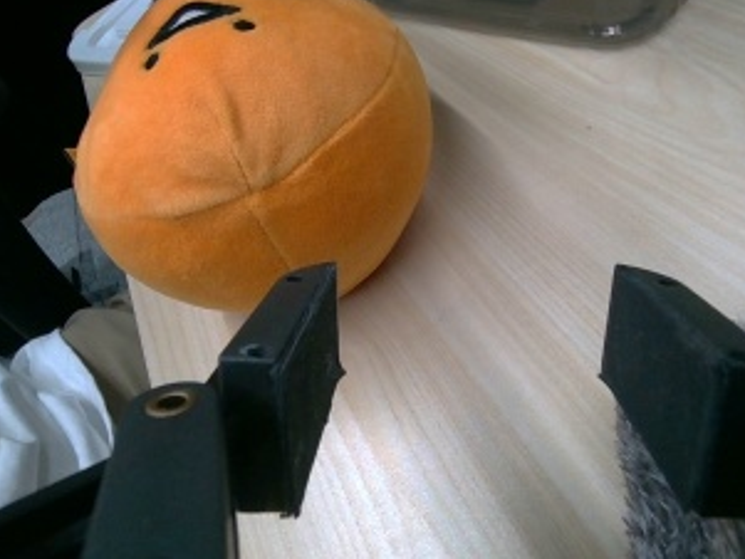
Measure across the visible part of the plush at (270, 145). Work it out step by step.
Real size ≈ 10.2 cm
Edge pixels: (84, 129), (426, 160)
Apparent size = √((426 − 84)² + (160 − 129)²) = 343 px
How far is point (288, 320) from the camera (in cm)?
8.1
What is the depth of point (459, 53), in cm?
28.0
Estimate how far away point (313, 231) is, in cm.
15.6
